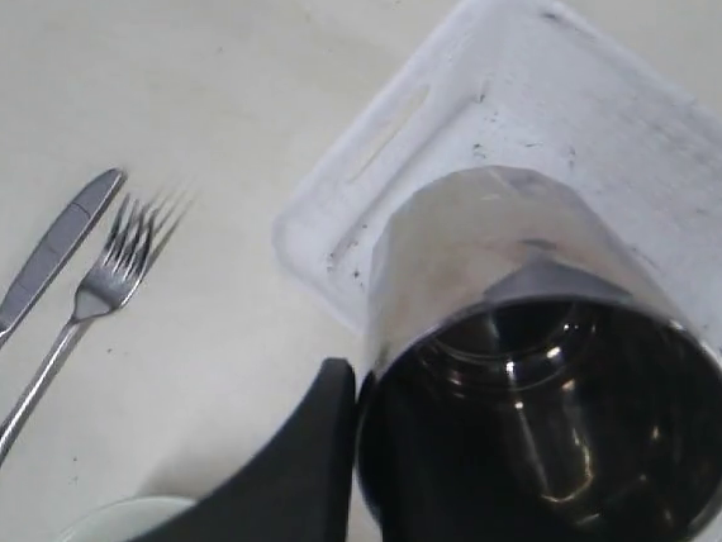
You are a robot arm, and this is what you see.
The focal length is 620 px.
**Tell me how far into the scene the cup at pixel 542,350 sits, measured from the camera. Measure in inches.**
6.7in from the camera.

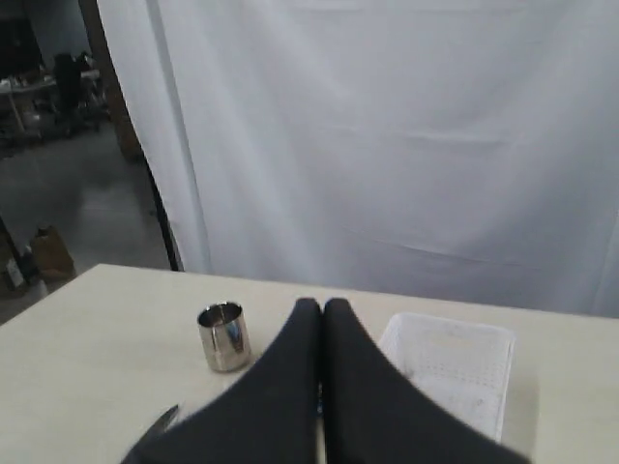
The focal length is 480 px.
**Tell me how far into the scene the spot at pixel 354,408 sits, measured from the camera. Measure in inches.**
2.7in from the camera.

